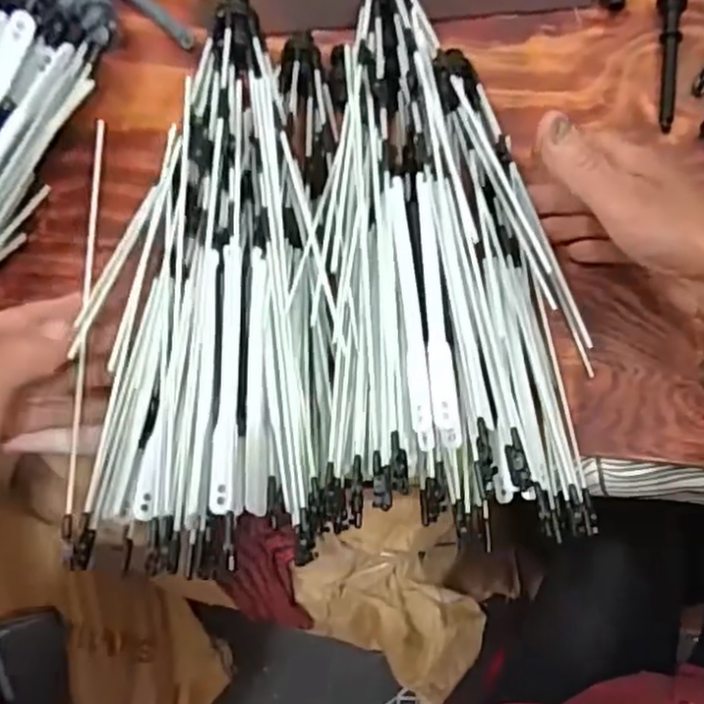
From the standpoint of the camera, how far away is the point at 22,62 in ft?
1.604

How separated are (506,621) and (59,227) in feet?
2.647

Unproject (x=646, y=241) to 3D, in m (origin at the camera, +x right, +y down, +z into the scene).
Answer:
(0.150, -0.054, 0.336)

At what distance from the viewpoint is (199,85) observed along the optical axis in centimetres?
44.1

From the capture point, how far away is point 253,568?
0.919 metres

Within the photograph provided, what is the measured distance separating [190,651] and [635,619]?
807 millimetres

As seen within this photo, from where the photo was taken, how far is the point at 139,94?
56.6cm

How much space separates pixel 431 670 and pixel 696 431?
55.9 cm

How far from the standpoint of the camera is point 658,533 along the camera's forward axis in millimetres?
604

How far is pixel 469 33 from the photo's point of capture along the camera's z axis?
20.51 inches

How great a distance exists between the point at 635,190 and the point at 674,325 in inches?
4.88

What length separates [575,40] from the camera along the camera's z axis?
505 millimetres

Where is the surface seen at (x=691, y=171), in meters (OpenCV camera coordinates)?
(0.238, -0.123, 0.462)

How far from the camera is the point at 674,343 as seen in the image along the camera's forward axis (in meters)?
0.423

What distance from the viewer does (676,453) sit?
1.317 ft

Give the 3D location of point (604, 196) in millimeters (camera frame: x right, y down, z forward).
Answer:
(130, -77, 345)
